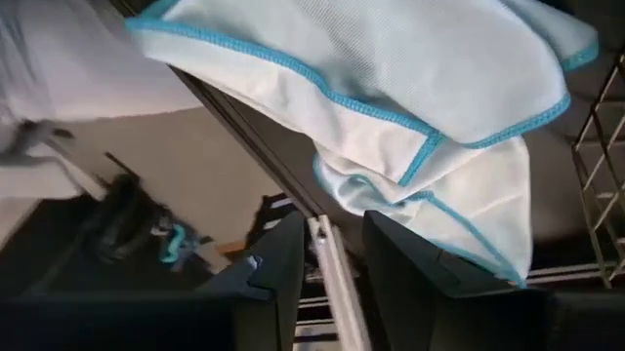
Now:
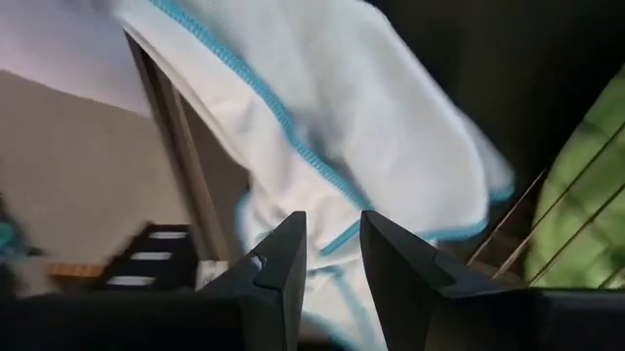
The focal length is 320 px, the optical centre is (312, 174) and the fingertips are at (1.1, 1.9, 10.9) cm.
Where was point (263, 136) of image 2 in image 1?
[304, 101]
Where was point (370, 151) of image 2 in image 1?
[406, 74]
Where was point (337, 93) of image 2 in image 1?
[349, 30]
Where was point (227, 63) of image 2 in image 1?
[245, 52]
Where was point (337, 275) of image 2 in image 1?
[429, 198]
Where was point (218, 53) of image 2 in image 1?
[234, 47]
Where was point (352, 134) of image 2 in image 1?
[380, 65]
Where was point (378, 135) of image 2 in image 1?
[408, 54]
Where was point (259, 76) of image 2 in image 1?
[276, 49]
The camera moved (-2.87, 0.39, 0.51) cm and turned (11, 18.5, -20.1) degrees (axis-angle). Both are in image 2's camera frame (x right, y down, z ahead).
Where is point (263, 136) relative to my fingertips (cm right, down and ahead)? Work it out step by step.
Match in image 1: (304, 101)
Lens distortion: small
With the camera's turn undone = (304, 101) rotated by (-11, -18.5, 20.1) degrees = (216, 144)
Shift in x = 216 - 263 = -47 px
Pixels from centre = 216 - 312 = -96 px
Depth = (focal length * move right - pixels from centre * move ahead) / shift = (320 * (-2.87) - (-96) * 0.51) / (-47) = (-918.4 - (-48.96)) / (-47) = -869.44 / (-47) = 18.5 cm
Right of the camera = (x - centre x) * depth / focal length = (263 - 312) * 18.5 / 320 = -2.8 cm
Down from the camera = (y - centre y) * depth / focal length = (136 - 174) * 18.5 / 320 = -2.2 cm
From the fingertips = (right, down, depth) - fingertips = (-2.8, -2.2, 18.5) - (1.1, 1.9, 10.9) = (-3.9, -4.1, 7.6) cm
Between the fingers? no
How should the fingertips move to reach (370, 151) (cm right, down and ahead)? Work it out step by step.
Match in image 1: (406, 74)
Lens distortion: small
With the camera's turn undone = (406, 74) rotated by (-11, -18.5, 20.1) degrees = (316, 159)
Shift in x = 316 - 370 = -54 px
Pixels from centre = 316 - 312 = 4 px
Depth = (focal length * move right - pixels from centre * move ahead) / shift = (320 * (-2.87) - 4 * 0.51) / (-54) = (-918.4 - 2.04) / (-54) = -920.44 / (-54) = 17.0 cm
Right of the camera = (x - centre x) * depth / focal length = (370 - 312) * 17.0 / 320 = 3.1 cm
Down from the camera = (y - centre y) * depth / focal length = (151 - 174) * 17.0 / 320 = -1.2 cm
From the fingertips = (right, down, depth) - fingertips = (3.1, -1.2, 17.0) - (1.1, 1.9, 10.9) = (2.0, -3.1, 6.1) cm
Between the fingers? no
